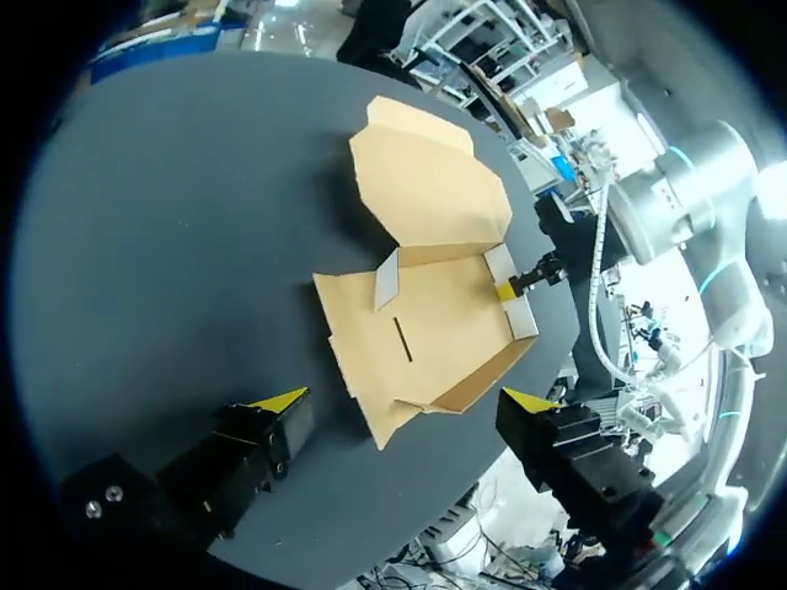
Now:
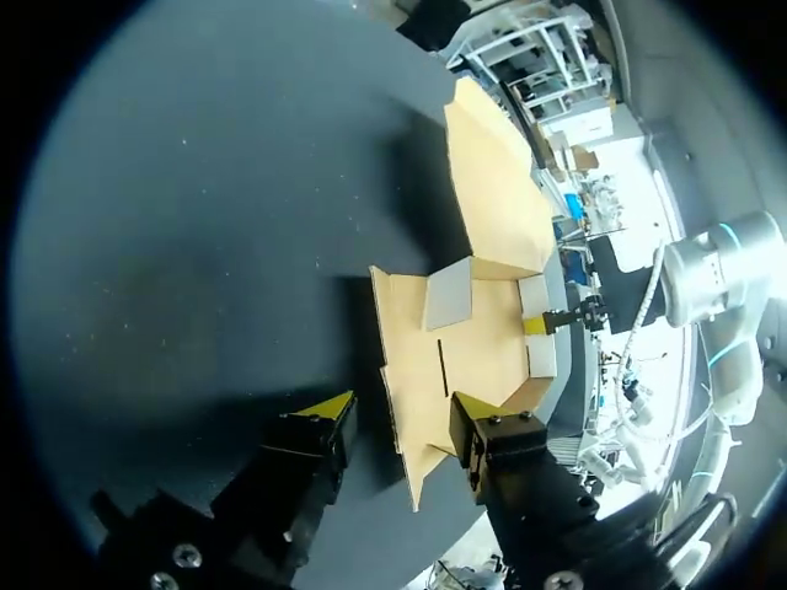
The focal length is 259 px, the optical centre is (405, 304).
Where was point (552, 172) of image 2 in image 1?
[531, 140]
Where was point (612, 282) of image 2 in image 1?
[566, 232]
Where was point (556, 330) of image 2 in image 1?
[524, 291]
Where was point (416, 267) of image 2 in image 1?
[362, 265]
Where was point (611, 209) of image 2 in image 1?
[606, 162]
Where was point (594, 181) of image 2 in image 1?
[582, 138]
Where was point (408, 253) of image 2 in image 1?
[353, 255]
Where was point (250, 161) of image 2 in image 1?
[221, 221]
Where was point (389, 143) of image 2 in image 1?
[325, 171]
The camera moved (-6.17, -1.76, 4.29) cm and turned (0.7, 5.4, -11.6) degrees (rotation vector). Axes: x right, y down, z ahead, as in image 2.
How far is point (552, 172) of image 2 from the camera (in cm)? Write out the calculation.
Same point in image 1: (531, 140)
Lens distortion: too large to triangulate
Estimated depth ≈ 111.9 cm
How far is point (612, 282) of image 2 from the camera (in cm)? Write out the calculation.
Same point in image 1: (566, 232)
Lens distortion: too large to triangulate
Estimated depth ≈ 22.2 cm
